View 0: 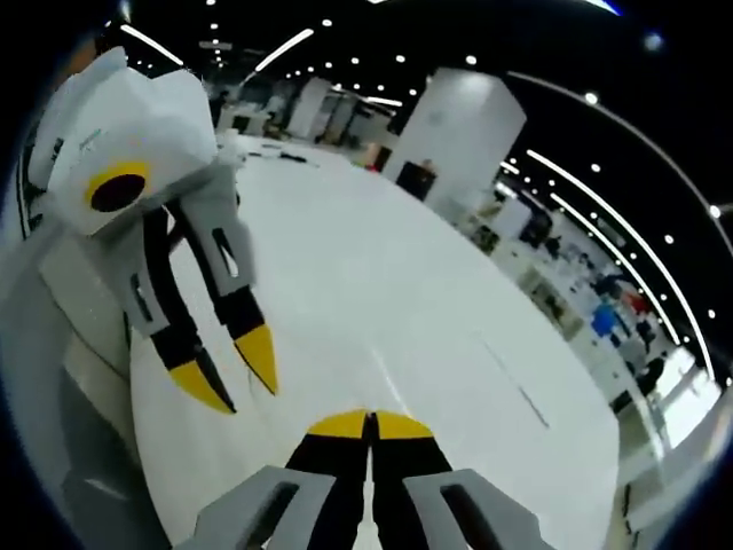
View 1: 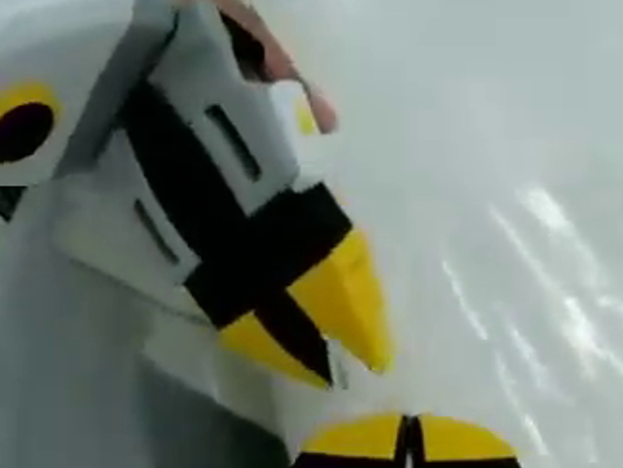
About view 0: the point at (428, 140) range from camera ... 230 cm.
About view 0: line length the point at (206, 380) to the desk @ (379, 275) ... 40 cm.
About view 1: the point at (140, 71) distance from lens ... 11 cm.
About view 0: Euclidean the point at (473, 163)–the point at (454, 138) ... 38 cm.
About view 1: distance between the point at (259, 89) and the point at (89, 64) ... 5 cm.
